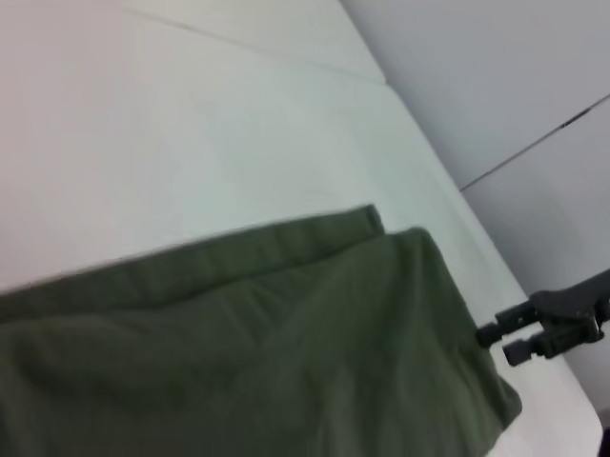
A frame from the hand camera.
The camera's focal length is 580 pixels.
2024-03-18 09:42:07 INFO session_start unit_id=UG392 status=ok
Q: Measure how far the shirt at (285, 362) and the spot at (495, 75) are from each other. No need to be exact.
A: The segment joining the shirt at (285, 362) and the spot at (495, 75) has a length of 640 mm.
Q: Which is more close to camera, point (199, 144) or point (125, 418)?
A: Between point (199, 144) and point (125, 418), the one more in the foreground is point (125, 418).
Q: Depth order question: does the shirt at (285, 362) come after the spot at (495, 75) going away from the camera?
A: No.
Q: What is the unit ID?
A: The unit ID is UG392.
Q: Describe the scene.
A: A dark green piece of fabric lies on a pale, smooth surface, with its edges folded or overlapping. A black two-fingered gripper reaches in from the right, close to the fabric's edge. Beyond the pale surface is a plain grey area with a dark line across it.
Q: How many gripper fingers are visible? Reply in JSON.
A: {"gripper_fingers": 2}
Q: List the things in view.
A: A dark green cloth, a pale tabletop, a black gripper and a grey background area with a dark line.
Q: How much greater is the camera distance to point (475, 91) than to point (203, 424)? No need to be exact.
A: Measured from the camera, point (475, 91) sits behind point (203, 424) by 569 mm.
